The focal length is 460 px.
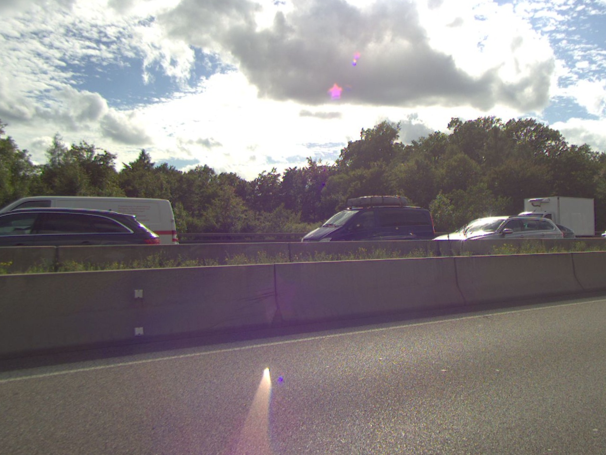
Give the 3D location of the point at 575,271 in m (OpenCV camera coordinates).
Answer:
(5.88, 0.90, 9.89)

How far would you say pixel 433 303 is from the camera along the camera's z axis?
765cm

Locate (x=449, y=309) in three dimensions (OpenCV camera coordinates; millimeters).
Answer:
(2325, 1247, 7338)

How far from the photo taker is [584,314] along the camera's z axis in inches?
278

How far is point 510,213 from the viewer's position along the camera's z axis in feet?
177

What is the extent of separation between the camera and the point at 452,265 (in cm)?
813

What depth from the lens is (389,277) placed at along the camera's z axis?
7.45 meters

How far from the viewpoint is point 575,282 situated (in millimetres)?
9664

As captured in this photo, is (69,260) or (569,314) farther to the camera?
(569,314)

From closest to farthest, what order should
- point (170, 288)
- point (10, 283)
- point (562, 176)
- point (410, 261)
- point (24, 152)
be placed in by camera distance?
1. point (10, 283)
2. point (170, 288)
3. point (410, 261)
4. point (24, 152)
5. point (562, 176)

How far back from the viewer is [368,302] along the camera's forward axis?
705 cm

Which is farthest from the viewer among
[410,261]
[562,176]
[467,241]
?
[562,176]

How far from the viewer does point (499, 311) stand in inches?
283

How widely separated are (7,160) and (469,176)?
181 feet

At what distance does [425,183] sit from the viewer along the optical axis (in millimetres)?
67381

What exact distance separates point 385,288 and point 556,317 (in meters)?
2.51

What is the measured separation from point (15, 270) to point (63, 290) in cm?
51

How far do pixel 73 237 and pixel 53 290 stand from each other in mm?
2908

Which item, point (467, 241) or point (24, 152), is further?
point (24, 152)

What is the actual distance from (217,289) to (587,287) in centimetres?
809

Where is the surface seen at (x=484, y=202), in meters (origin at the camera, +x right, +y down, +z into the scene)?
(20.11, -2.63, 51.00)

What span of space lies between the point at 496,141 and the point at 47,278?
2961 inches

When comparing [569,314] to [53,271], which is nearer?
[53,271]
